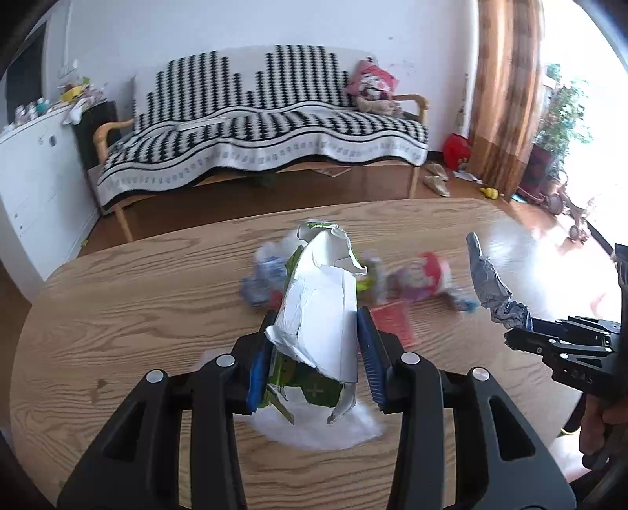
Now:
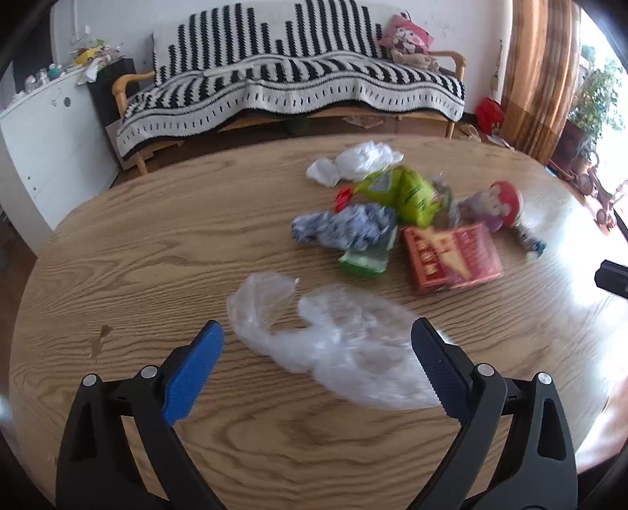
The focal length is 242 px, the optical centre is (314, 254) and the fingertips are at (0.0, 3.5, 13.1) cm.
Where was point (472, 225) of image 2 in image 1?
[392, 302]
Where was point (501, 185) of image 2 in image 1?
[427, 257]
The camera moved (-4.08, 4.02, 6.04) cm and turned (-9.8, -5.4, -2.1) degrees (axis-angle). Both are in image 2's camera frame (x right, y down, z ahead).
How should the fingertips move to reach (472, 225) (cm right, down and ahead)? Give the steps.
Same point in image 1: (392, 302)
Lens distortion: too large to triangulate
Depth by eye ≈ 19.3 cm
Right of the camera ≈ 15.0 cm
Down from the camera ≈ -2.8 cm
From the fingertips = (right, down, depth) − fingertips = (15.0, -2.8, 19.3) − (0.0, 3.5, 13.1) = (15.0, -6.3, 6.2) cm
Is that point where the fingertips would close? no
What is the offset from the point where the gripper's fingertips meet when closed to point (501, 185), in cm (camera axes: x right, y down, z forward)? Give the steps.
Same point in image 1: (427, 257)
Lens distortion: too large to triangulate
Depth by eye ≈ 20.6 cm
Right of the camera ≈ 21.2 cm
Down from the camera ≈ -7.9 cm
From the fingertips = (right, down, depth) − fingertips = (21.2, -7.9, 20.6) − (0.0, 3.5, 13.1) = (21.2, -11.4, 7.5) cm
Is that point where the fingertips would close? no
